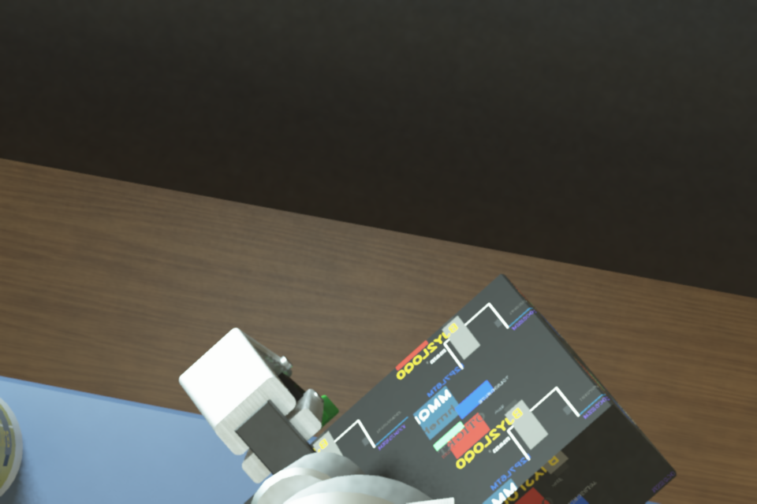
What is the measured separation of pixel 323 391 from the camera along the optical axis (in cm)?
175.0

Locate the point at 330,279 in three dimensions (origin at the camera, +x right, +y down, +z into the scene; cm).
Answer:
(-4.1, 2.4, 176.1)

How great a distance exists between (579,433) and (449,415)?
61 millimetres

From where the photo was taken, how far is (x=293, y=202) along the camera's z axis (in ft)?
5.58

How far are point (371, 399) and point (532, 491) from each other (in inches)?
3.75

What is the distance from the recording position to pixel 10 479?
3.021 ft

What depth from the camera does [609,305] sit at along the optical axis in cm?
174.7

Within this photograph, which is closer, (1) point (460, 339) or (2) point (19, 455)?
(1) point (460, 339)

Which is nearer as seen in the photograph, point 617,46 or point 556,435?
point 556,435

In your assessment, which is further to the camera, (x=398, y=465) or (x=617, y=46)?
(x=617, y=46)

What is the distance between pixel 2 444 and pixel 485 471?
0.31m

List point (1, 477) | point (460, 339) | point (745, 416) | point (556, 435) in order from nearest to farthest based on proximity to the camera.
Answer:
point (556, 435)
point (460, 339)
point (1, 477)
point (745, 416)

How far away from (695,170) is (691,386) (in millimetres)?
582

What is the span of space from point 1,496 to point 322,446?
10.19 inches

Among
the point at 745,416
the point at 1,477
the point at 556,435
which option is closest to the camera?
the point at 556,435

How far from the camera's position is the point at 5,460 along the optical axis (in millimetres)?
897

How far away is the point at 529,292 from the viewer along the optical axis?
1.75m

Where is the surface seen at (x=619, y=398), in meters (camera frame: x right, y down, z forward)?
(0.205, 0.125, 1.737)

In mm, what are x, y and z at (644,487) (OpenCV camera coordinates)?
(86, 76, 657)

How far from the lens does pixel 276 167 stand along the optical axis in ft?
4.95

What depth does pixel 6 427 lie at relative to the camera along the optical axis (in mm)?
903

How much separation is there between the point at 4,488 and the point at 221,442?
0.10 m

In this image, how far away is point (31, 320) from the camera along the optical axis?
177.0 centimetres
